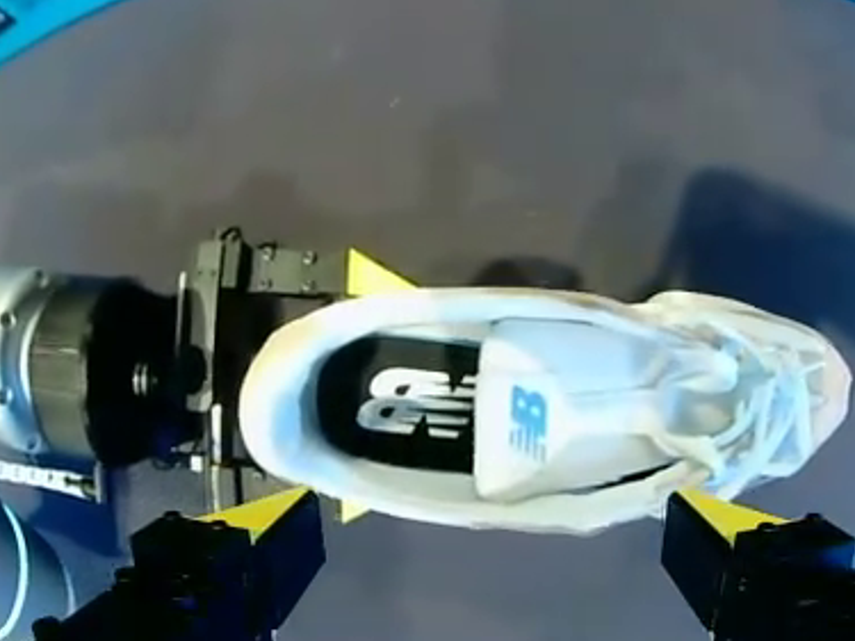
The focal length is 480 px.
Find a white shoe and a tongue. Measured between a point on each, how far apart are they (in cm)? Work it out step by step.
White shoe: at (479, 409), depth ~ 15.9 cm
Tongue: at (566, 416), depth ~ 16.4 cm
Offset across the image ~ 3.0 cm
Depth offset = 16.4 - 15.9 = 0.5 cm
Total distance = sqrt(offset across the image**2 + depth offset**2) = sqrt(3.0**2 + 0.5**2) = 3.0 cm
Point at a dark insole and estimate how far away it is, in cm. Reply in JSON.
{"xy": [395, 398], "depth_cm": 20.6}
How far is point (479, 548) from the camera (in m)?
0.252
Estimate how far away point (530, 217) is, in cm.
25.1
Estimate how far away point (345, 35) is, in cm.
24.4
